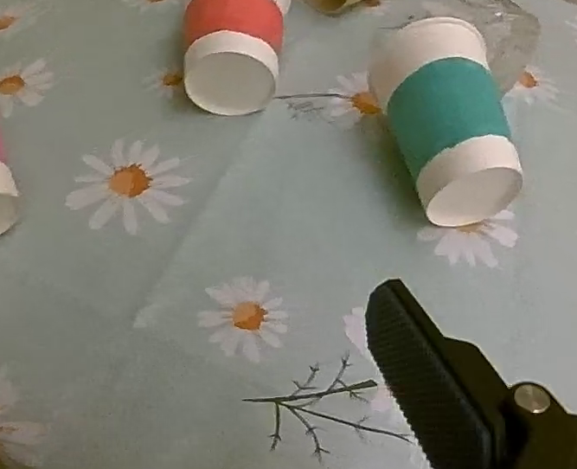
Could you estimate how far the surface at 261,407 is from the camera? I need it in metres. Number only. 0.212
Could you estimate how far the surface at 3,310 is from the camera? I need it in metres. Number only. 0.225
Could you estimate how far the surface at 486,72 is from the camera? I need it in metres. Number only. 0.257
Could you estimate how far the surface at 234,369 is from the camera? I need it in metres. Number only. 0.222
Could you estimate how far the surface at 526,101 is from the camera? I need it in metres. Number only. 0.339
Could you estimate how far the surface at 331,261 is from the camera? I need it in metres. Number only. 0.257
